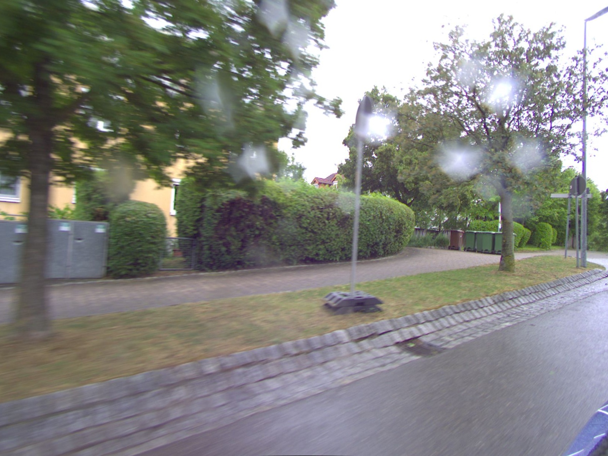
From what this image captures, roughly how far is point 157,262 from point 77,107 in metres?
5.15

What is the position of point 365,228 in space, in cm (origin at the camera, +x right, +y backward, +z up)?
(208, -1276, -1)

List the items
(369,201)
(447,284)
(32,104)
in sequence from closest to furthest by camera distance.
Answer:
(32,104) → (447,284) → (369,201)

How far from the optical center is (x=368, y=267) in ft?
36.7

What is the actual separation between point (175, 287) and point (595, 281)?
10385 mm

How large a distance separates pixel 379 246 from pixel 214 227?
6604 mm

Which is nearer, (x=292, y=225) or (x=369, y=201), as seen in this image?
(x=292, y=225)

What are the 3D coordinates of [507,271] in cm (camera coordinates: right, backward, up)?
(497, -920, -102)

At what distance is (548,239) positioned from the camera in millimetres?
29165

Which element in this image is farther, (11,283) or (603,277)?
(603,277)

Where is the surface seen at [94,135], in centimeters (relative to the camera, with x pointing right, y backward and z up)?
(-283, -510, 120)

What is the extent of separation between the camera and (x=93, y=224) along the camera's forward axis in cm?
822

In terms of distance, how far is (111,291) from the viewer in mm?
7077

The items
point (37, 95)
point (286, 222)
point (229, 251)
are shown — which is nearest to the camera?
point (37, 95)

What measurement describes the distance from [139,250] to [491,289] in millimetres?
7488

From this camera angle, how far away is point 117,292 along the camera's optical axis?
711 centimetres

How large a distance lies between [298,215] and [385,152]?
34.2 feet

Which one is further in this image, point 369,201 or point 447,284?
point 369,201

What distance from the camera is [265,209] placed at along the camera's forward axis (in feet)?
33.8

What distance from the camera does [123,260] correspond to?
8295mm

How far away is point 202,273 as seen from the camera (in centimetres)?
930

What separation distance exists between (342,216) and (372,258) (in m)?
2.28

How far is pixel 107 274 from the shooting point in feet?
27.5
